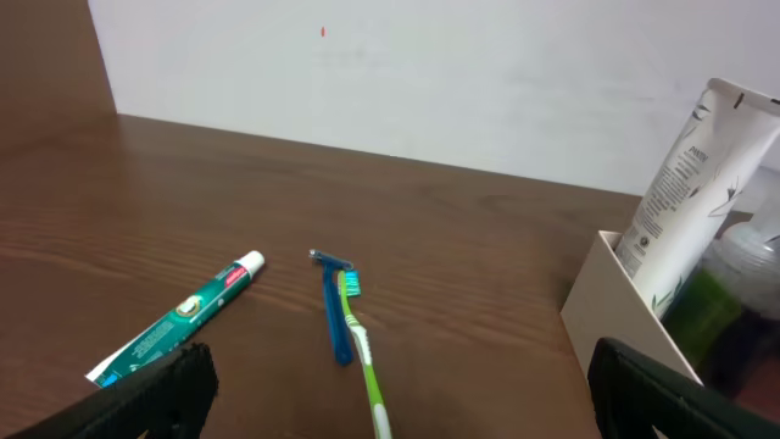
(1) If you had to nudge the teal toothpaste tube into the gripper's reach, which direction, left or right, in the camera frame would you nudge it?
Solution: right
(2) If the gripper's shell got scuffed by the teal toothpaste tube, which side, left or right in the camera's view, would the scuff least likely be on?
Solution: right
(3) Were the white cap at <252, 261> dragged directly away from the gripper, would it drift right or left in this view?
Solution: left
